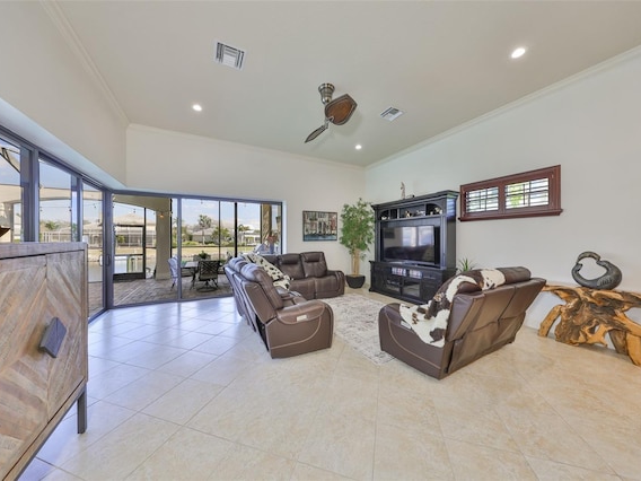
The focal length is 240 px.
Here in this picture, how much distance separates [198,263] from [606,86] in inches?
300

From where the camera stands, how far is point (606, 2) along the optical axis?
2090mm

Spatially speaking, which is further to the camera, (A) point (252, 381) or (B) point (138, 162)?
(B) point (138, 162)

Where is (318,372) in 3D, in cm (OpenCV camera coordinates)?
(-1, 133, 243)

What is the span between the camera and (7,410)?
107cm

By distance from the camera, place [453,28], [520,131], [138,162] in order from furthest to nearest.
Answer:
[138,162] → [520,131] → [453,28]

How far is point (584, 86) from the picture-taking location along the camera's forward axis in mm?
2962

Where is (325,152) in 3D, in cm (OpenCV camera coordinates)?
(14, -213, 585)

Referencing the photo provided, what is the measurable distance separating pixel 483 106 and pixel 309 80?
2788 millimetres

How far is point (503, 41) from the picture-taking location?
98.1 inches

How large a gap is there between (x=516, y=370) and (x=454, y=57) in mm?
3474

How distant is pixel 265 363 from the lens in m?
2.63

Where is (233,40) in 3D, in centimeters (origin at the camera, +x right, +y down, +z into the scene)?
(-91, -209, 253)

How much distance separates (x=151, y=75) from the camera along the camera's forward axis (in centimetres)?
309

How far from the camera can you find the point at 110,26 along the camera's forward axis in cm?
239

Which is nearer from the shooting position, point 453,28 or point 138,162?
point 453,28

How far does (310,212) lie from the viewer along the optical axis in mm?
6352

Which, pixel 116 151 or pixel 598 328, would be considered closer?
pixel 598 328

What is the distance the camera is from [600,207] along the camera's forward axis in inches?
113

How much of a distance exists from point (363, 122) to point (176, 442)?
15.3 ft

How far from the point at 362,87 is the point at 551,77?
2.41 meters

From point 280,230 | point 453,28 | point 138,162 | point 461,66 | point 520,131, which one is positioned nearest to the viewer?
point 453,28

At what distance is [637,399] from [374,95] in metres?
4.19
